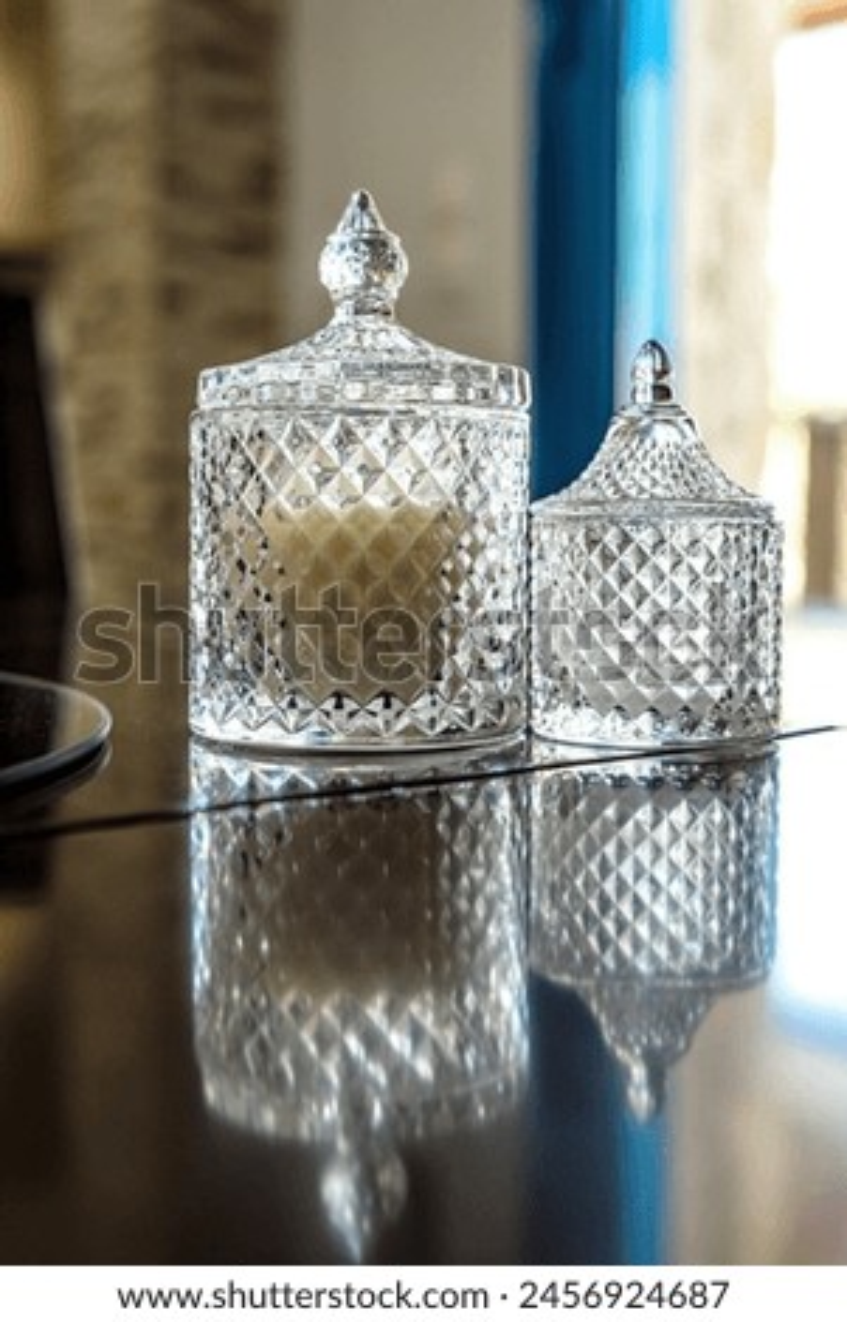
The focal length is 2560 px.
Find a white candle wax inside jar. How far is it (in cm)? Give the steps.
Position in the image: (361, 594)
Opposite edges: (310, 696), (409, 502)
Size in pixels = sqrt((409 - 310)**2 + (696 - 502)**2) = 218 px
True size ~ 5.5 cm
Depth = focal length * true size / size in pixels = 2560 * 5.5 / 218 = 64.6 cm
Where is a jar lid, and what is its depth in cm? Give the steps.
Position in the image: (364, 344)
Opposite edges: (201, 372), (527, 375)
Size in pixels = sqrt((527 - 201)**2 + (375 - 372)**2) = 326 px
True size ~ 8.6 cm
Depth = focal length * true size / size in pixels = 2560 * 8.6 / 326 = 67.5 cm
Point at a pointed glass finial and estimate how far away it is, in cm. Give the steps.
Position in the image: (364, 260)
Opposite edges: (358, 189), (367, 313)
Size in pixels = sqrt((367 - 358)**2 + (313 - 189)**2) = 124 px
True size ~ 3.3 cm
Depth = focal length * true size / size in pixels = 2560 * 3.3 / 124 = 68.1 cm
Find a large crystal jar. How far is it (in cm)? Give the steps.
Position in the image: (361, 530)
Opposite edges: (350, 743), (367, 198)
Size in pixels = sqrt((367 - 350)**2 + (743 - 198)**2) = 545 px
True size ~ 14.0 cm
Depth = focal length * true size / size in pixels = 2560 * 14.0 / 545 = 65.8 cm
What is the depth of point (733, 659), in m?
0.673
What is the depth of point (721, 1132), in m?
0.398
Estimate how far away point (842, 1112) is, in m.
0.406
